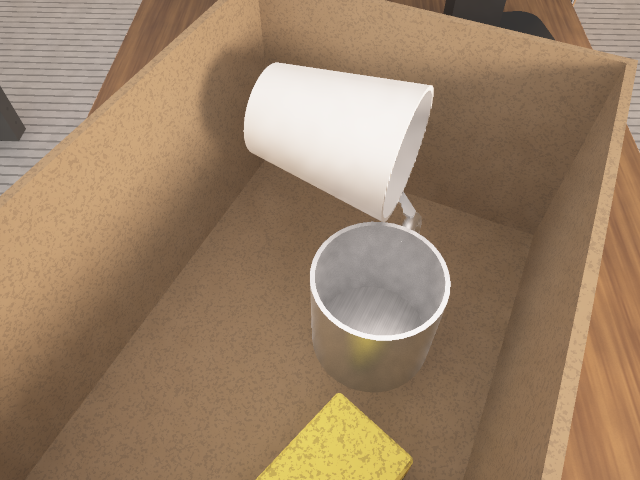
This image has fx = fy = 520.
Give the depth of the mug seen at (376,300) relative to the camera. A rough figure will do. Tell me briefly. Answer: 40 cm.
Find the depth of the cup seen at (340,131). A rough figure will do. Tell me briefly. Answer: Depth: 30 cm.
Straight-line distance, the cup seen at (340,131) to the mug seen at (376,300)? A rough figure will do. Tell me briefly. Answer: Roughly 15 cm.
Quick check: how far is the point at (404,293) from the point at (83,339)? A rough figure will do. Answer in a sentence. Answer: It's about 22 cm.
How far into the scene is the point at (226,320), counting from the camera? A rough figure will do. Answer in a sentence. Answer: The camera is 39 cm from the point at (226,320).
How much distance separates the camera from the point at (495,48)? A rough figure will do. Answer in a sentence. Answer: The camera is 33 cm from the point at (495,48).
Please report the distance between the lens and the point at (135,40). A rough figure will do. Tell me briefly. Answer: Roughly 62 cm.
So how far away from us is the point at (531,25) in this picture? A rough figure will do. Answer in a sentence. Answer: The depth is 61 cm.
